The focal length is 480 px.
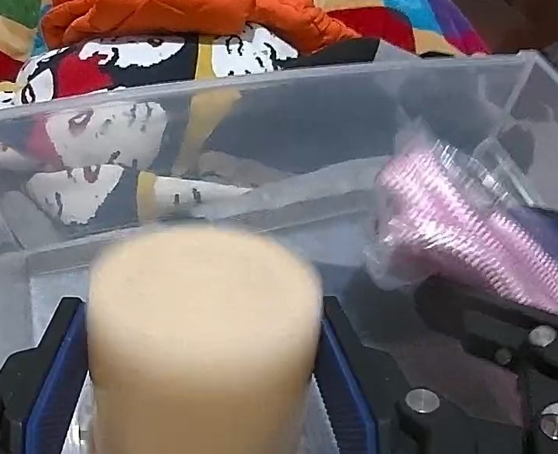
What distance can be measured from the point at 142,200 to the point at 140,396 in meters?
0.107

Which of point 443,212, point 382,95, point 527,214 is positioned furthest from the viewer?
point 382,95

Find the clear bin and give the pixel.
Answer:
[62,122]

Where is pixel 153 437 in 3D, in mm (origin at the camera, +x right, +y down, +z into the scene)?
(-25, 45, 91)

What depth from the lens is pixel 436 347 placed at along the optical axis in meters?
0.188

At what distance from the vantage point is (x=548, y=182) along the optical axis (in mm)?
217

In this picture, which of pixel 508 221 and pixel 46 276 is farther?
pixel 46 276

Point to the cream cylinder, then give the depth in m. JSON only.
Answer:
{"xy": [201, 369], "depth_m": 0.084}

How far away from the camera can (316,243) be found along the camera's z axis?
21.2 cm

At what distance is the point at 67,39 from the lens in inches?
14.46

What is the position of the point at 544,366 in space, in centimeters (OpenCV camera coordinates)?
(6.6, 3.4, 10.0)

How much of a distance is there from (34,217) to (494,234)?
0.162 m

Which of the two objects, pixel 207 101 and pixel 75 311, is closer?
pixel 75 311

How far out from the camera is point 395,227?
13.5cm

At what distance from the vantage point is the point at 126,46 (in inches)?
13.33

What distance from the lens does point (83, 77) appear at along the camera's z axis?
1.063ft

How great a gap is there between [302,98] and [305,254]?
0.070 metres

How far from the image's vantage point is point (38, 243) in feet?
0.581

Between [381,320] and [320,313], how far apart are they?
0.100m
